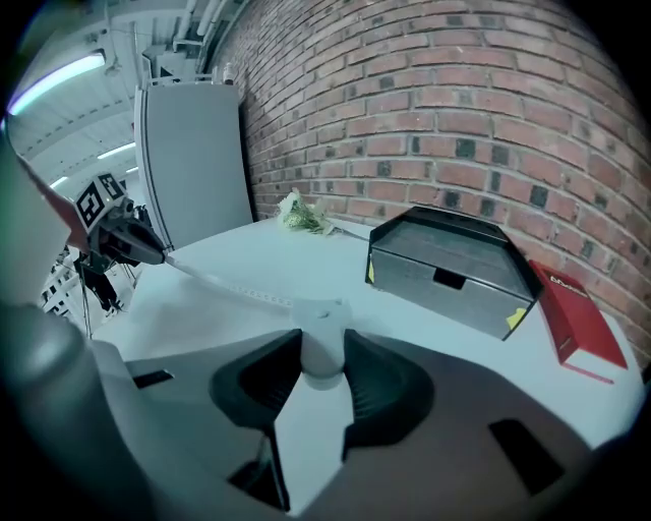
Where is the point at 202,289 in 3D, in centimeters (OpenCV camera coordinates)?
(-21.1, 5.6, 22.1)

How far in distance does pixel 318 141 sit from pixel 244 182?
568 mm

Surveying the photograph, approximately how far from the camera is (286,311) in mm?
181

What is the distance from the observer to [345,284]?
22.3 cm

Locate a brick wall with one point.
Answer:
[459,92]

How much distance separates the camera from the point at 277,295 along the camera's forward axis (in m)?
0.208

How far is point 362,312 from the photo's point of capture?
0.175 metres

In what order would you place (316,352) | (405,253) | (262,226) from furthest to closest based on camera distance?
(262,226), (405,253), (316,352)

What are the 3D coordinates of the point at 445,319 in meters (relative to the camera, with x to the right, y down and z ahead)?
(0.142, 0.074, 0.148)

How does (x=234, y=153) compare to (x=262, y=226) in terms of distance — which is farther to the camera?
(x=234, y=153)

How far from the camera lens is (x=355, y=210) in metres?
0.472

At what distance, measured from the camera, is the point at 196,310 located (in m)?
0.178

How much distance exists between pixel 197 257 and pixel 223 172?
626 mm

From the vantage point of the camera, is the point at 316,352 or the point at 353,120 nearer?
the point at 316,352

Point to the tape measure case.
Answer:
(323, 342)

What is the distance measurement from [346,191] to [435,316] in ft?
1.400

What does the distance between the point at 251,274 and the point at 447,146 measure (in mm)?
477

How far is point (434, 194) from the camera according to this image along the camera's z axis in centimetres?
30.0

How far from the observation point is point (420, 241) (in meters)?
0.195
